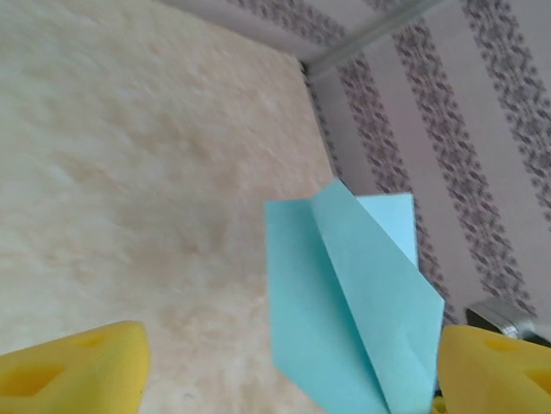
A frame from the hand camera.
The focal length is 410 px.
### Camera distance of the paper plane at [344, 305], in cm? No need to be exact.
23 cm

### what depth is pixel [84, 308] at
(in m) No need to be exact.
0.36 m

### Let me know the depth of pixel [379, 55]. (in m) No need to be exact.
0.81 m

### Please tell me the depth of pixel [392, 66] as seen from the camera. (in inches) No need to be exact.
31 in

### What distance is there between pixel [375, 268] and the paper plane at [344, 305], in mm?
28 mm

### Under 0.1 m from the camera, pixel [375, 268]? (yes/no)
no

